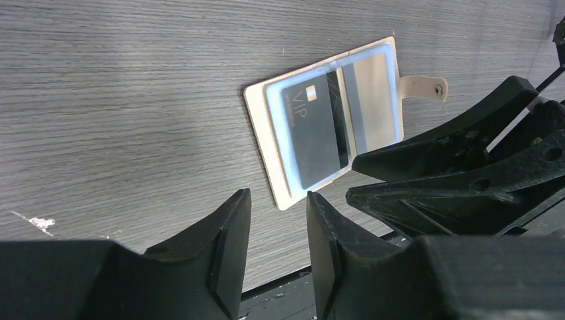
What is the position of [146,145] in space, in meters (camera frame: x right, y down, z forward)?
(-0.085, -0.009, 0.179)

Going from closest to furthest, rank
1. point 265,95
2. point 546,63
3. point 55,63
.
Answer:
point 55,63, point 265,95, point 546,63

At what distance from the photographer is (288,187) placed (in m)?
0.239

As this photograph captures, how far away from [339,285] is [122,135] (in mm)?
158

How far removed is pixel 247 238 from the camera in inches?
5.22

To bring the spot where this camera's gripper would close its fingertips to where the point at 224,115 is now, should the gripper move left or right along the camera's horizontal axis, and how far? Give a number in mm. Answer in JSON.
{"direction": "left", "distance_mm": 37}

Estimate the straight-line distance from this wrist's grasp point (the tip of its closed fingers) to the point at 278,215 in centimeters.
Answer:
10.0

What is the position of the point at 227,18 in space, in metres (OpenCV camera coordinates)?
(-0.036, -0.093, 0.187)

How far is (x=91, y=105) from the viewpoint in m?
0.160

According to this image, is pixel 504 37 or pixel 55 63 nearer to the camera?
pixel 55 63

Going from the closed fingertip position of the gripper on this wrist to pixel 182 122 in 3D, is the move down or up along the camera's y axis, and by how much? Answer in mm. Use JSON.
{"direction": "up", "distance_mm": 43}

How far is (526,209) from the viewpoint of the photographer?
0.487ft

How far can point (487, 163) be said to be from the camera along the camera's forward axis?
194 millimetres

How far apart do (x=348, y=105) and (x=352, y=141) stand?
3.4 cm

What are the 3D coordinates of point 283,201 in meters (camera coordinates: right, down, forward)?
(0.001, 0.034, 0.240)

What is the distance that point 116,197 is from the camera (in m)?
0.177

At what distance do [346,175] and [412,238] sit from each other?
94 millimetres

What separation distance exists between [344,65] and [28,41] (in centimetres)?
20.4

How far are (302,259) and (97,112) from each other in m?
0.206

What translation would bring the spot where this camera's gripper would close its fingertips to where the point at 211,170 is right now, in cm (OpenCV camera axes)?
(-4.7, -1.1, 5.6)

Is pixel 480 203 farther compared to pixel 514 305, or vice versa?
pixel 480 203

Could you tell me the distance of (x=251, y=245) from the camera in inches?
9.35

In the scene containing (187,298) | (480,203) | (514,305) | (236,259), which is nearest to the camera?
(514,305)

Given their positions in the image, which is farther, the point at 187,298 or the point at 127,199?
the point at 127,199

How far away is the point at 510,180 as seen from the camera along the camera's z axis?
0.145m

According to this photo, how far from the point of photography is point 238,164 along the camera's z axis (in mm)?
215

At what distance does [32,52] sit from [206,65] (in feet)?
0.288
